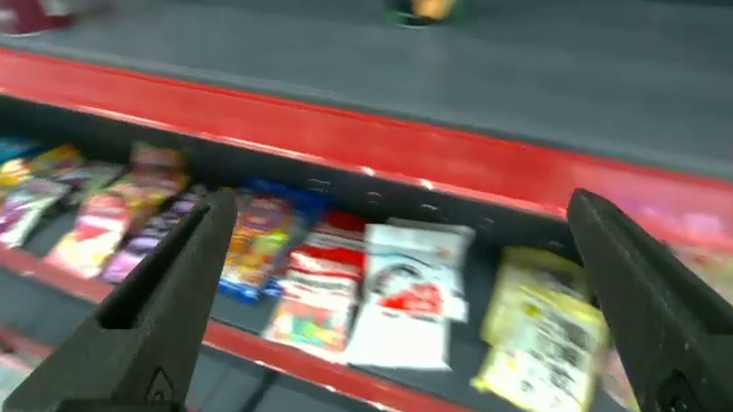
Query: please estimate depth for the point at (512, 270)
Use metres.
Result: 0.679 metres
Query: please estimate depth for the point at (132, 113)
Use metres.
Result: 0.343 metres
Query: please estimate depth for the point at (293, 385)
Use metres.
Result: 0.968 metres
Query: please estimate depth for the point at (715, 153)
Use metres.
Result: 0.242 metres
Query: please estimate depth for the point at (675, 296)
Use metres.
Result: 0.085 metres
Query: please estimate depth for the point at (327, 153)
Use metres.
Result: 0.294 metres
